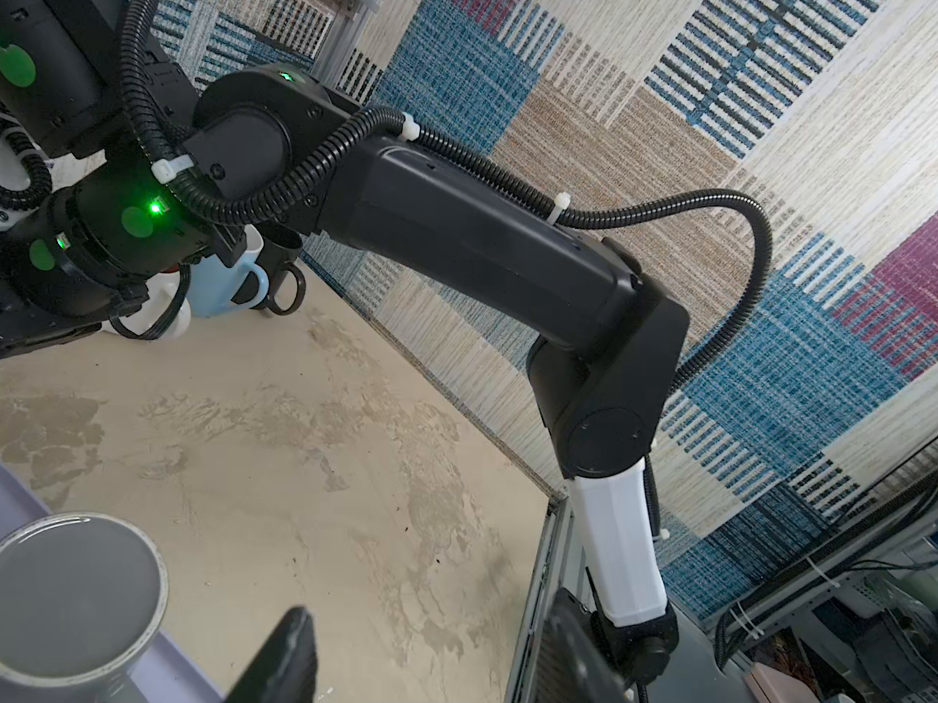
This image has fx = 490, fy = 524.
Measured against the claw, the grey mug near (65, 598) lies left.
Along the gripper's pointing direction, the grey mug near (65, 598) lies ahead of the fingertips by 87 millimeters.
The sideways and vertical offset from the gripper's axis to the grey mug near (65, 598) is 159 millimeters to the left and 98 millimeters down.
